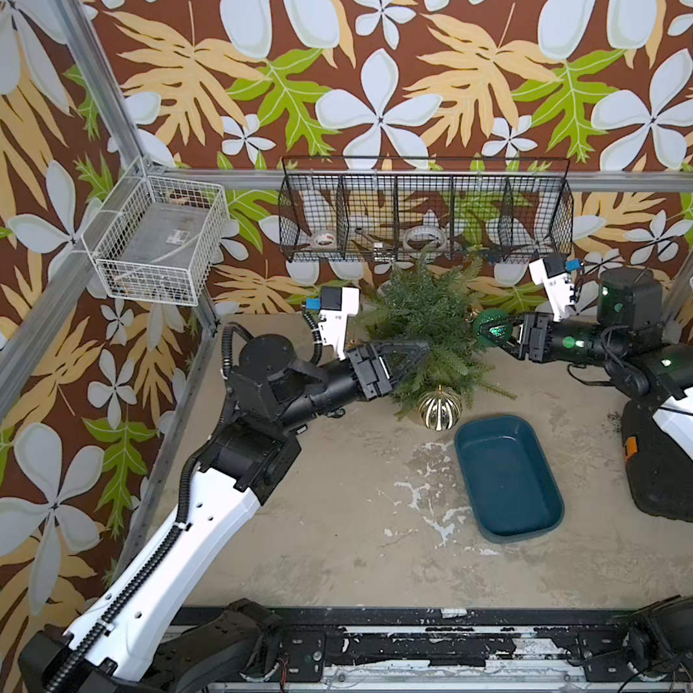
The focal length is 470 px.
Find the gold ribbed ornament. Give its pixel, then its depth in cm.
(439, 410), 75.4 cm
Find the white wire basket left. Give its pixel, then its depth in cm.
(152, 235), 87.6 cm
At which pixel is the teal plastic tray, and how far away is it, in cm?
(511, 484), 94.7 cm
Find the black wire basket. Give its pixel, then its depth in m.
(399, 208), 0.990 m
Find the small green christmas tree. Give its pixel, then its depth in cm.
(423, 293), 79.4 cm
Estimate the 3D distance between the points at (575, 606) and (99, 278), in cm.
97.2
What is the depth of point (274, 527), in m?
0.901
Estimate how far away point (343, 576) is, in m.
0.839
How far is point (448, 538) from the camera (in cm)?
88.2
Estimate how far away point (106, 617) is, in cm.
39.3
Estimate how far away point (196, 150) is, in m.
0.923
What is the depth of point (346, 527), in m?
0.894
